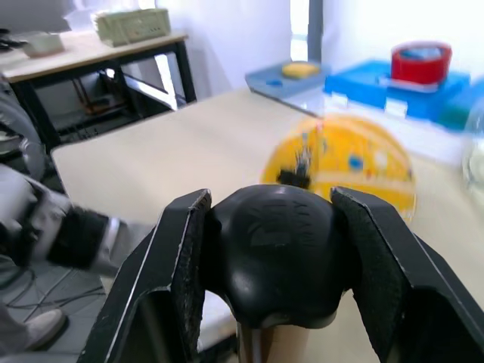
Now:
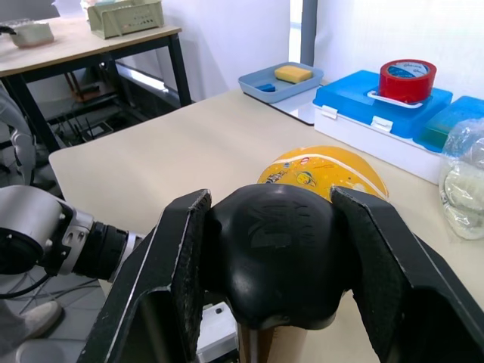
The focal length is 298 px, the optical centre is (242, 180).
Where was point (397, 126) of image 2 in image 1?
[412, 110]
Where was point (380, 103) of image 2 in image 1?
[393, 89]
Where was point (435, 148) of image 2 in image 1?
[455, 129]
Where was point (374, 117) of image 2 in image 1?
[388, 103]
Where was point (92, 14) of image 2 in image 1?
[101, 25]
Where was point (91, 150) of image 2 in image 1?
[92, 148]
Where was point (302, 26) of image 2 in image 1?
[308, 25]
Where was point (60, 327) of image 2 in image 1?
[62, 336]
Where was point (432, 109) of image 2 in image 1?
[450, 90]
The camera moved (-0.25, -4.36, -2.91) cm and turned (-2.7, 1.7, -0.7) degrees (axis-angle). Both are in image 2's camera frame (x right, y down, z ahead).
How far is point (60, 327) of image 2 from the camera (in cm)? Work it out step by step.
Same point in image 1: (62, 336)
Lens distortion: small
Without the rotation = (62, 336) rotated by (2.7, -1.7, 0.7) degrees = (52, 319)
Disparity in x = 52 - 60 = -8 px, too small to triangulate
Depth by eye: about 109.6 cm
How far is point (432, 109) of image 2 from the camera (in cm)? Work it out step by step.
Same point in image 1: (450, 90)
Lens distortion: small
Without the rotation = (450, 90) rotated by (2.7, -1.7, 0.7) degrees = (441, 79)
Disparity in y = 79 - 109 = -30 px
Pixels from centre = 79 - 180 = -101 px
Depth = (focal length * move down - pixels from centre * move ahead) / disparity = (298 * (-4.36) - (-101) * (-2.91)) / (-30) = (-1299.28 - 293.91) / (-30) = -1593.19 / (-30) = 53.1 cm
